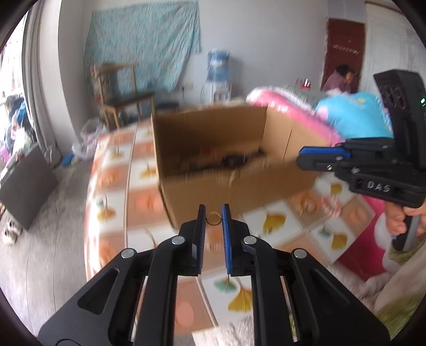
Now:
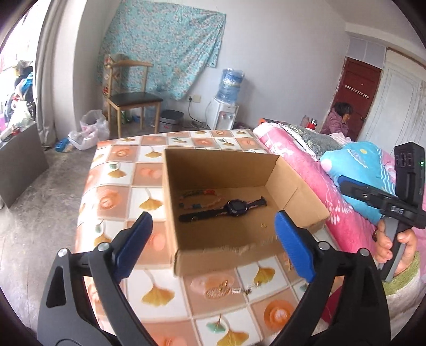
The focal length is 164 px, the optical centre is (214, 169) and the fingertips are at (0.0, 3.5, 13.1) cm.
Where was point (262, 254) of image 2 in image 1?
[266, 196]
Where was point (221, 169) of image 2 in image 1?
[212, 127]
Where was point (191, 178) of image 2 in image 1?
[184, 140]
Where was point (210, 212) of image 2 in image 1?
[206, 167]
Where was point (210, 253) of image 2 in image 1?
[195, 182]
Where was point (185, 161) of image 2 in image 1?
[174, 124]
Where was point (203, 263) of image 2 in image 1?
[193, 200]
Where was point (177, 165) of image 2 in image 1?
[167, 129]
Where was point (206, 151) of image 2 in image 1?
[193, 112]
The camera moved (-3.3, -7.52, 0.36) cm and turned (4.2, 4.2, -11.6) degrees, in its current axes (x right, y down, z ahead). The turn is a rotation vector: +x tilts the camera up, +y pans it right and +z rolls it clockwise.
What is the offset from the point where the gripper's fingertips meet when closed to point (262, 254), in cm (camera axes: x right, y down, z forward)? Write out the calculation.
Same point in image 1: (266, 196)
Lens distortion: too large to triangulate
Estimated depth ≈ 24.4 cm
Right of the camera ≈ 8.3 cm
Down from the camera ≈ 14.6 cm
From the fingertips = (right, down, depth) - fingertips = (8.3, 14.6, 24.4) - (0.0, 3.5, 13.1) = (8.3, 11.1, 11.3) cm
If I closed now, would that point be between the fingertips? no
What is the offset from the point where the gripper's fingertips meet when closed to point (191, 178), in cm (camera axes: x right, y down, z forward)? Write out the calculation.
Same point in image 1: (184, 140)
Lens distortion: small
Without the rotation = (184, 140) rotated by (-4.2, -4.2, 11.6) degrees = (177, 145)
Disparity in y = 145 - 178 = -33 px
Pixels from centre = 145 - 169 = -24 px
Depth = (focal length × move down - pixels from centre × move ahead) / disparity = (164 × (-7.52) - (-24) × 0.36) / (-33) = (-1233.28 - (-8.64)) / (-33) = -1224.64 / (-33) = 37.1 cm
Right of the camera = (x - centre x) × depth / focal length = (191 - 214) × 37.1 / 164 = -5.2 cm
Down from the camera = (y - centre y) × depth / focal length = (178 - 169) × 37.1 / 164 = 2.0 cm
From the fingertips = (right, down, depth) - fingertips = (-5.2, 2.0, 37.1) - (0.0, 3.5, 13.1) = (-5.2, -1.5, 24.0) cm
If I closed now, would that point be between the fingertips? no
